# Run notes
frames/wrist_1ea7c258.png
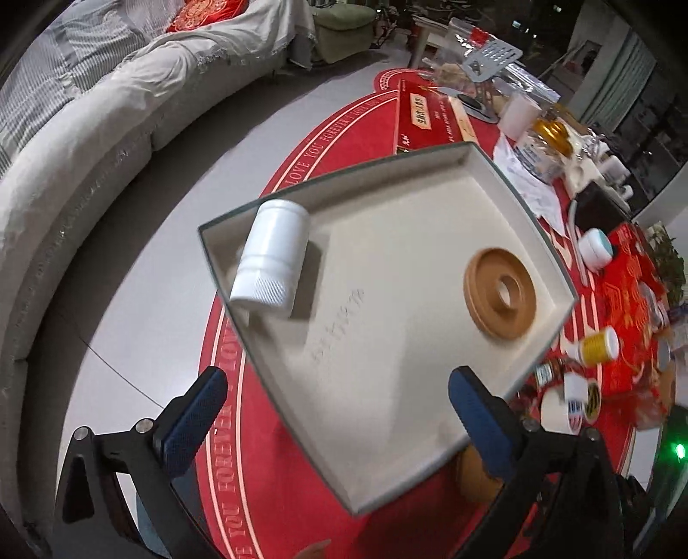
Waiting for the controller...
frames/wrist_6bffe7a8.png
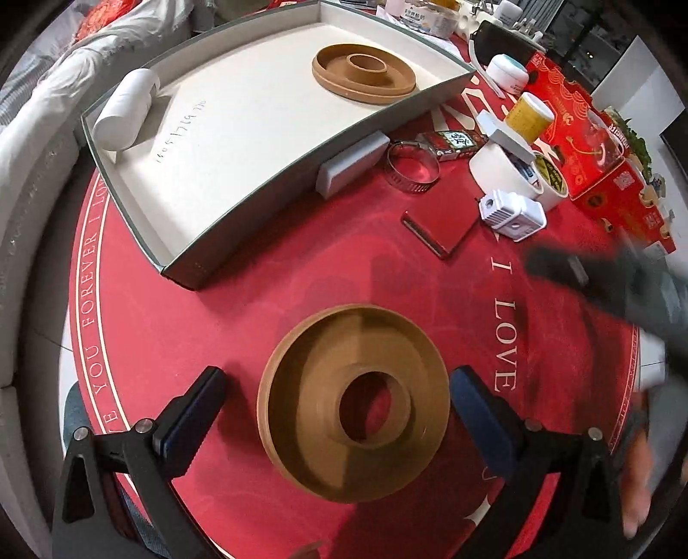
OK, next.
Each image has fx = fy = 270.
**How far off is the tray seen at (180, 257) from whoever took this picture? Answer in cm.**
Somewhere near 8.8 cm.

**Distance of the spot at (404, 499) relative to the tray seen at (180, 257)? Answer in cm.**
~15.4 cm

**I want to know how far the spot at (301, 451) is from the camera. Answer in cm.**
About 9.2 cm from the camera.

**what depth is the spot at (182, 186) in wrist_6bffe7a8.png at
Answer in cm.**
12.7 cm or so.

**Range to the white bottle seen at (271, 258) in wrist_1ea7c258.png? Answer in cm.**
Approximately 15.4 cm.

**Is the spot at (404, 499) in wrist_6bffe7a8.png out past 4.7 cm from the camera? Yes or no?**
Yes

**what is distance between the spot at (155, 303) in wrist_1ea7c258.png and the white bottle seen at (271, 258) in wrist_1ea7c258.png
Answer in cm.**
About 64.2 cm apart.

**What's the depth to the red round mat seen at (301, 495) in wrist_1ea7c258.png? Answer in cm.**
Maybe 14.1 cm.

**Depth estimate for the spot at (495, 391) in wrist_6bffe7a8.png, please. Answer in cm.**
It's 12.5 cm away.

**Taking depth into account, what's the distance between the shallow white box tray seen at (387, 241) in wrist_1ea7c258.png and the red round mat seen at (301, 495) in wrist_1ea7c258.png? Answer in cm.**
My estimate is 20.3 cm.

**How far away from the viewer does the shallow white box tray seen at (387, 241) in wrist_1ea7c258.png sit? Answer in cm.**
About 21.0 cm.

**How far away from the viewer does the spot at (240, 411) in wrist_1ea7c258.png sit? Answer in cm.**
15.9 cm, roughly.

